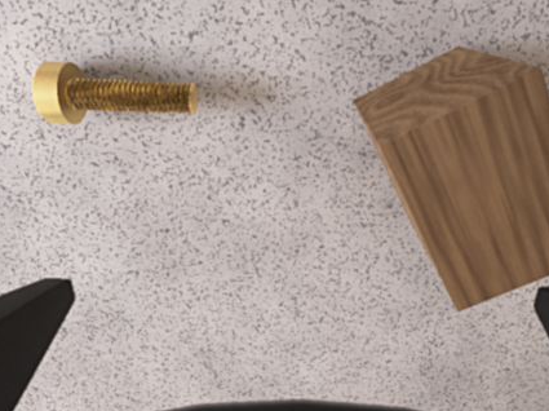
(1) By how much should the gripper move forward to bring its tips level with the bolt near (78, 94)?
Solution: 0.07 metres
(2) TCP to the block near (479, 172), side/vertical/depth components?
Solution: 0.05 metres right, 0.02 metres up, 0.04 metres forward
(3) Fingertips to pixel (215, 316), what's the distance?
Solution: 0.14 metres
